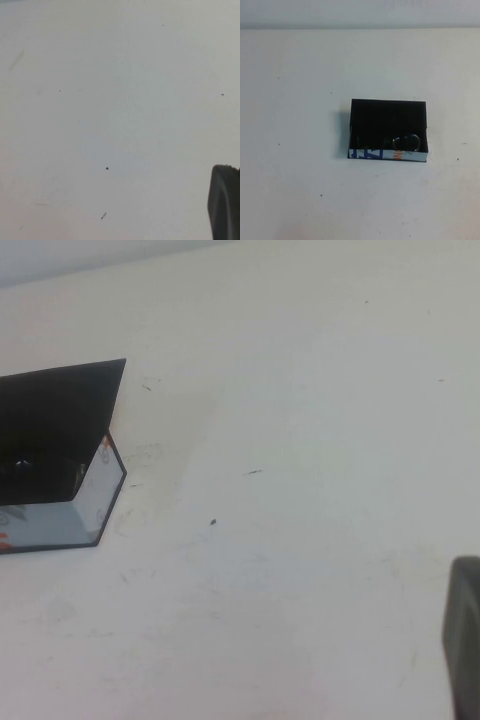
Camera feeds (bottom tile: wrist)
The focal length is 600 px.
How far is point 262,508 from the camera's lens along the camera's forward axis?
1.153 feet

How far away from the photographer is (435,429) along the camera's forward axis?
37.6 centimetres

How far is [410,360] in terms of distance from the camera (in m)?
0.445

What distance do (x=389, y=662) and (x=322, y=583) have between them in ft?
0.177

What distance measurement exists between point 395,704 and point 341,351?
0.302 m

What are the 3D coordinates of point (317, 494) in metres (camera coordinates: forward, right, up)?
(0.351, 0.046, -0.009)

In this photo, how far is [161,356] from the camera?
53.0cm

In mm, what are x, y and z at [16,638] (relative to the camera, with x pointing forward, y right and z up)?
(313, -114, -81)

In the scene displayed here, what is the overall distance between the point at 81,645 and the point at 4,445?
144 mm

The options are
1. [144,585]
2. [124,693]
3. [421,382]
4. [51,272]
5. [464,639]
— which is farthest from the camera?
[51,272]

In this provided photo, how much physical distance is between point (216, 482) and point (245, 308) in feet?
0.838

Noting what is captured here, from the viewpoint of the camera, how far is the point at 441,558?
29.6 centimetres

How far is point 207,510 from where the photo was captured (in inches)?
14.16

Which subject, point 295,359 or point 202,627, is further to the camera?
point 295,359

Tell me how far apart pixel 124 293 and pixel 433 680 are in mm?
543

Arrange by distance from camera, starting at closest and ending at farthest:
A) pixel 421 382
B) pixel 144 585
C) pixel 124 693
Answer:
pixel 124 693
pixel 144 585
pixel 421 382

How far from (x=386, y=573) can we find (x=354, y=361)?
21.4cm

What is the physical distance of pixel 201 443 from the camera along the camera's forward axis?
415 millimetres

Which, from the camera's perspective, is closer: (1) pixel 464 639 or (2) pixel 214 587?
(1) pixel 464 639

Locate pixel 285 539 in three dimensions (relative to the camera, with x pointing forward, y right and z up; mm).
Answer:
(328, 25, -33)

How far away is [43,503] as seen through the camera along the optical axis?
1.090 feet

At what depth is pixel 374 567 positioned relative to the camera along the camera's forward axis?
30.0 cm
